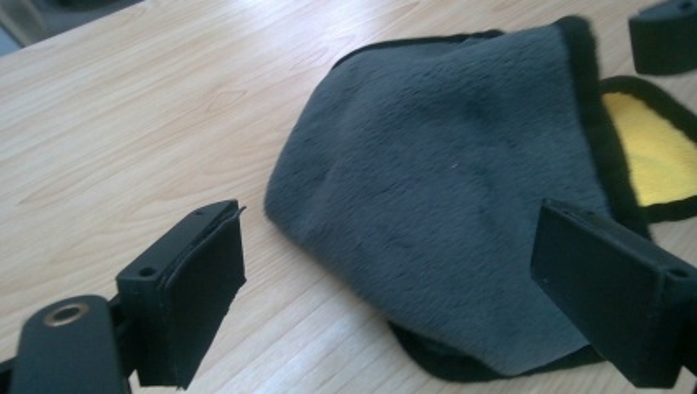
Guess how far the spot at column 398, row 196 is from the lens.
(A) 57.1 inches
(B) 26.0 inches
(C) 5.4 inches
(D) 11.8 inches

(C)

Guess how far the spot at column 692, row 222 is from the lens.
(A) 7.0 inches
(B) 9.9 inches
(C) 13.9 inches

(A)

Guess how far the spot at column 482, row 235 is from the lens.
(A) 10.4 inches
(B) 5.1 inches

(B)

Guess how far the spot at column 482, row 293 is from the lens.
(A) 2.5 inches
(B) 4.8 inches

(B)

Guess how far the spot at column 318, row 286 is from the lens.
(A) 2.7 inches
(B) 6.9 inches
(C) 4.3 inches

(B)

